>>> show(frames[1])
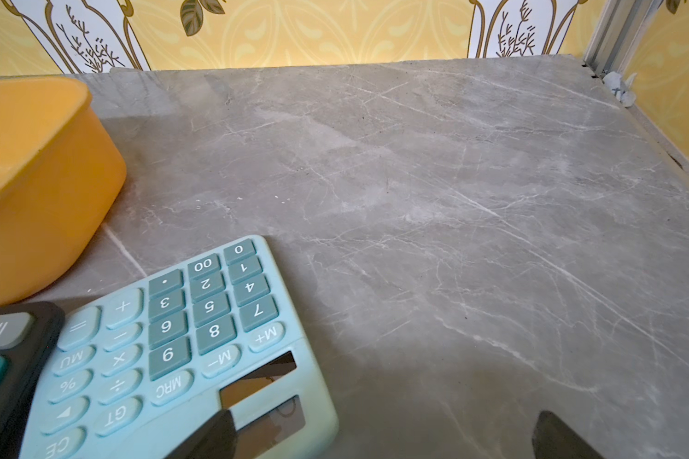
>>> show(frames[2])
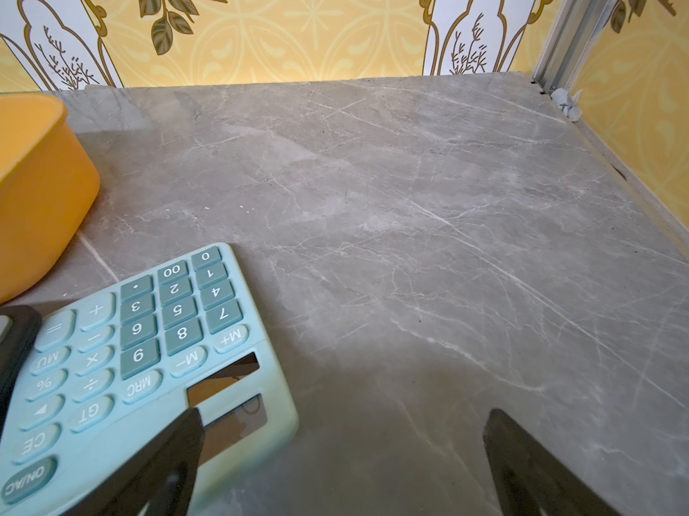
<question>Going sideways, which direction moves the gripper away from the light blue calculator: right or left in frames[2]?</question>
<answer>right</answer>
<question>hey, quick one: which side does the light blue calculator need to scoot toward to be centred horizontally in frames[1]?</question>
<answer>right</answer>
